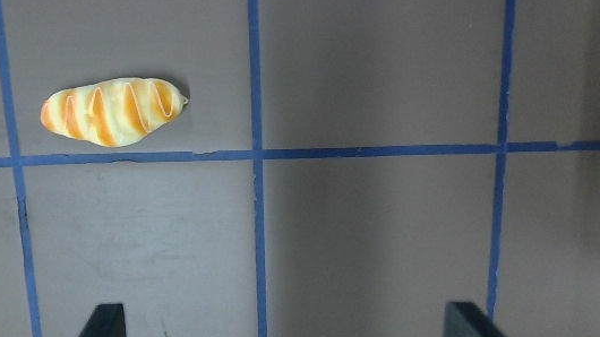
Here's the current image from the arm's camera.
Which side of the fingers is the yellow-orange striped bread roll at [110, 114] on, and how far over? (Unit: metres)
left by 0.143
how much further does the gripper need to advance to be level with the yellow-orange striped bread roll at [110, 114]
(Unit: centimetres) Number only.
33.1
